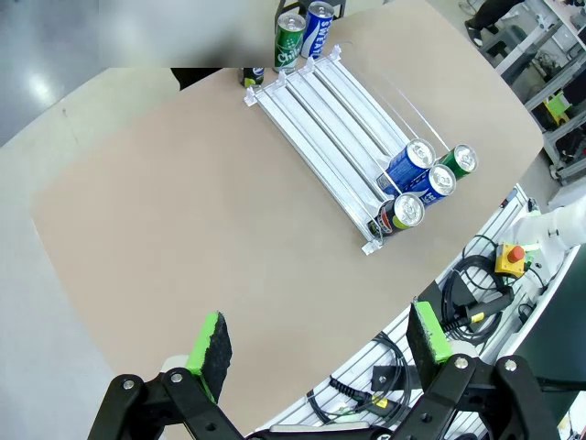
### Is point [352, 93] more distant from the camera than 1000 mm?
no

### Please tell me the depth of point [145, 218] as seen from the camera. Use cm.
roughly 54.3 cm

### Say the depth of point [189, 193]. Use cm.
roughly 56.5 cm

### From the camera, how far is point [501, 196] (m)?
roughly 0.675 m

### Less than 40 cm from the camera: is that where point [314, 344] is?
no

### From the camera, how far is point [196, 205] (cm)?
roughly 56.2 cm

